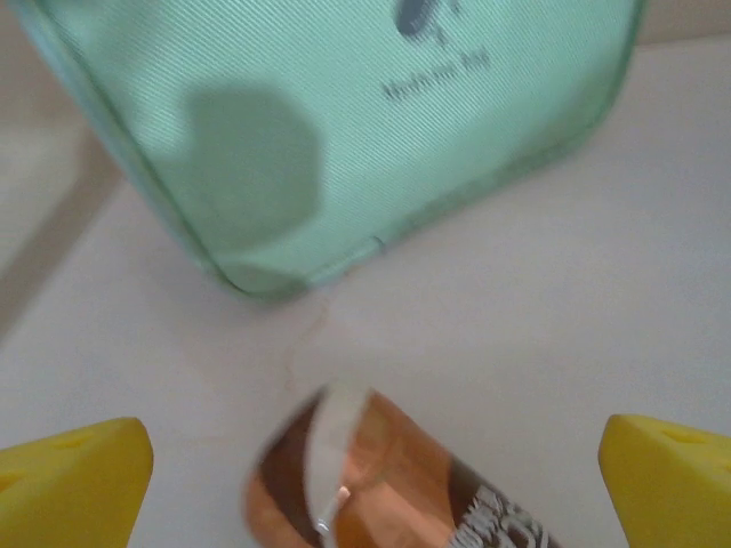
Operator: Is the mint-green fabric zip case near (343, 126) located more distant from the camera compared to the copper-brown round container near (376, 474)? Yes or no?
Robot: yes
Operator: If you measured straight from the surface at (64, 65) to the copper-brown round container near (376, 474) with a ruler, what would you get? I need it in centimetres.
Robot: I get 14.5 centimetres.
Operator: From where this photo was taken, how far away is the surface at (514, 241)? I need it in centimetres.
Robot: The surface at (514, 241) sits about 24.2 centimetres away.
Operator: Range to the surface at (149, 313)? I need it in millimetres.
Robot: Close to 257 millimetres.
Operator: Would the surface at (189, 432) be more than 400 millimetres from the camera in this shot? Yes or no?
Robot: no
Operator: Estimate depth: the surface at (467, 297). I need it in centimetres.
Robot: Roughly 22.4 centimetres from the viewpoint.
